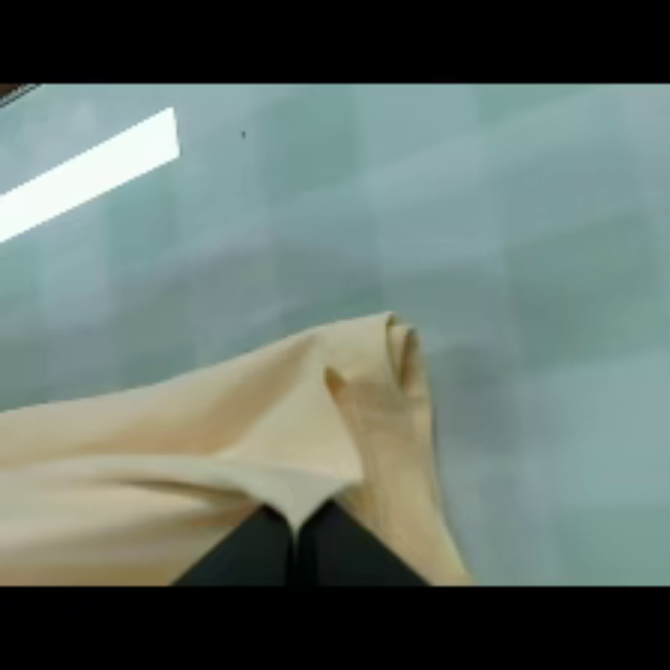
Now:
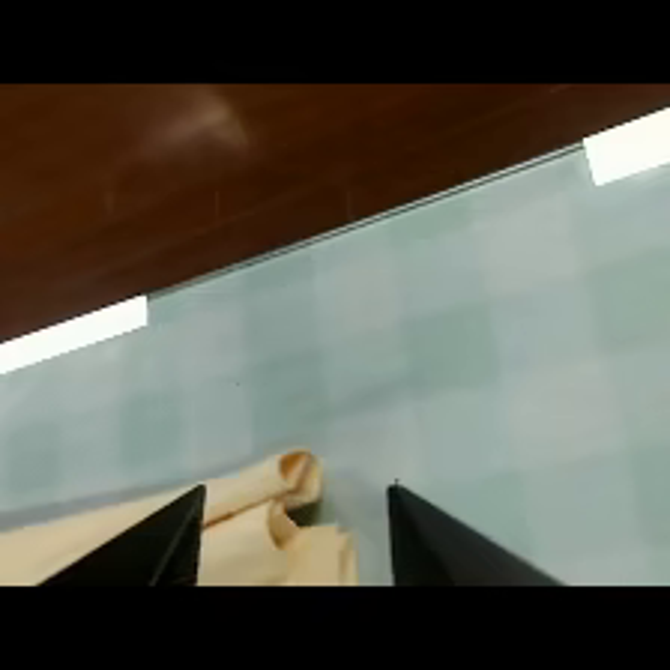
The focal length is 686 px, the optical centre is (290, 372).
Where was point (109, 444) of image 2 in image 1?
[83, 252]
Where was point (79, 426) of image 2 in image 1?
[48, 234]
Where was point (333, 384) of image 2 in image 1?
[355, 136]
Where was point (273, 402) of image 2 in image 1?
[277, 172]
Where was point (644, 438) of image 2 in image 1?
out of view
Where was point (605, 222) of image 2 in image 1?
out of view
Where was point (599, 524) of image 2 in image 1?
out of view
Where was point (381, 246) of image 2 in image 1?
out of view
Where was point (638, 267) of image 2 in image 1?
out of view
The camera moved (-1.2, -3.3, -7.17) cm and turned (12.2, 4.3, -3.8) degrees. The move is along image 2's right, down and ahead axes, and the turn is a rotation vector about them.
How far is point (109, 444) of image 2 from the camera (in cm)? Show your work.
Same point in image 1: (83, 252)
Lens distortion: small
Corrected for the turn = (83, 252) rotated by (-12.2, -4.3, 3.8) degrees = (33, 383)
Disparity in x = 33 - 109 = -76 px
Pixels from centre = 33 - 290 = -257 px
Depth = (focal length · move right - pixels from centre · move ahead) / disparity = (686 · (-1.2) - (-257) · (-7.17)) / (-76) = (-823.2 - 1842.69) / (-76) = -2665.89 / (-76) = 35.1 cm
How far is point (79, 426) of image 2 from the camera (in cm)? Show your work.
Same point in image 1: (48, 234)
Lens distortion: small
Corrected for the turn = (48, 234) rotated by (-12.2, -4.3, 3.8) degrees = (0, 363)
Disparity in x = 0 - 79 = -79 px
Pixels from centre = 0 - 290 = -290 px
Depth = (focal length · move right - pixels from centre · move ahead) / disparity = (686 · (-1.2) - (-290) · (-7.17)) / (-79) = (-823.2 - 2079.3) / (-79) = -2902.5 / (-79) = 36.7 cm
